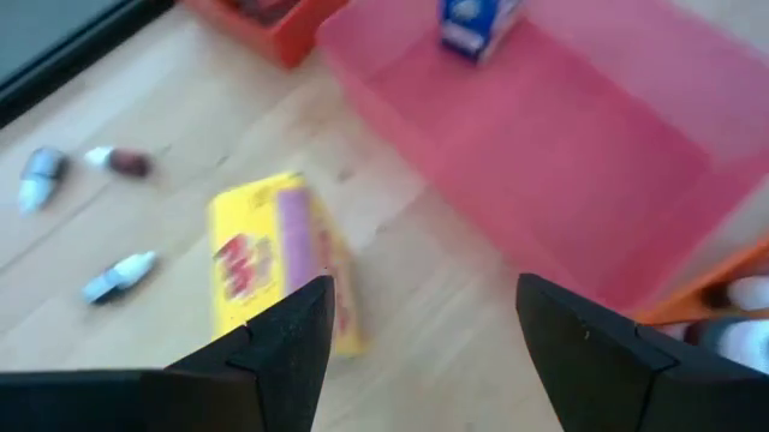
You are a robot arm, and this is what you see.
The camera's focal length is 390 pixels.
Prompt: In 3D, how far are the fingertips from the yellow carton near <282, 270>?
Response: Distance is 6.0 cm.

